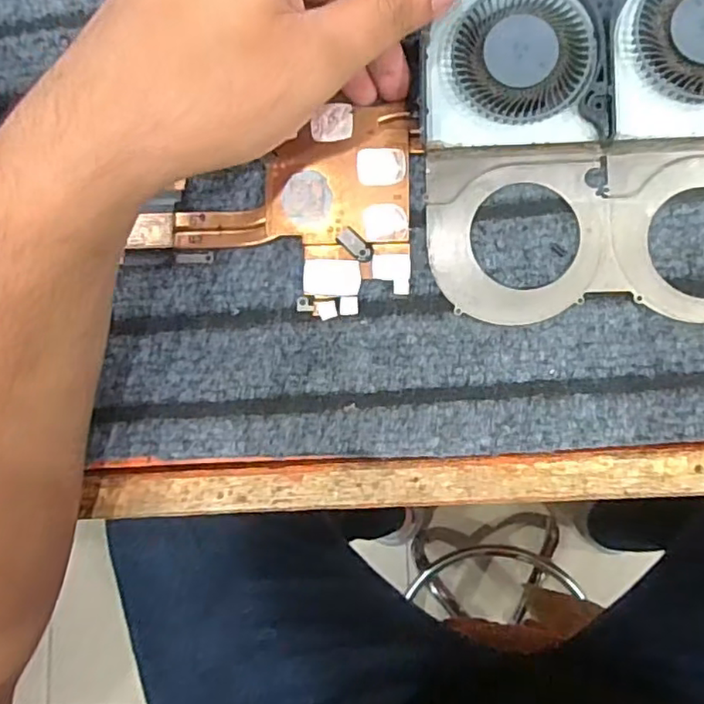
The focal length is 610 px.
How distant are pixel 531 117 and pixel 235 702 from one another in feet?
1.447

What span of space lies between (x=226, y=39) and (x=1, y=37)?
19.2cm

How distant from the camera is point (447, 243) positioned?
0.778 feet

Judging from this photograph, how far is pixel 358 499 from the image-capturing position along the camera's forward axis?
254 millimetres

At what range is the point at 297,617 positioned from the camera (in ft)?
1.647

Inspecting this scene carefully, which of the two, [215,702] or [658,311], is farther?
[215,702]

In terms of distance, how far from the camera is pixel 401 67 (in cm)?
22.9

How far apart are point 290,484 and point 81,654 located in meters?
1.153

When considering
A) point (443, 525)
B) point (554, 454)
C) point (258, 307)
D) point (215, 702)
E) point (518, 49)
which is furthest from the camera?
point (443, 525)

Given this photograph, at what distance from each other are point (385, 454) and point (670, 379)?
0.371ft

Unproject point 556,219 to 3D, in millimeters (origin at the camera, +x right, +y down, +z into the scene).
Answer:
(82, -53, 228)

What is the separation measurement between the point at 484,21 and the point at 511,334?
122 millimetres

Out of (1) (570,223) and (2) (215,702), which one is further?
(2) (215,702)

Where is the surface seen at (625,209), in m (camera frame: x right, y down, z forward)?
(0.107, -0.055, 0.220)

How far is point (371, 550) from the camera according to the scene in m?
1.047

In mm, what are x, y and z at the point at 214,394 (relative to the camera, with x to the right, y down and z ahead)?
(-54, 15, 264)

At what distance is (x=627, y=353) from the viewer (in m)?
0.224

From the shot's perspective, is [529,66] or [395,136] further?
[395,136]

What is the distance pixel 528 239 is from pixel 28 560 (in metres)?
0.221

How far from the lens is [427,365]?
24.2 centimetres

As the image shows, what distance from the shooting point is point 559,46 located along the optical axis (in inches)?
8.07

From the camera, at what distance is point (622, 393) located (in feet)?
0.737

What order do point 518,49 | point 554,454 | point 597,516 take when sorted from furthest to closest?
point 597,516 > point 554,454 > point 518,49
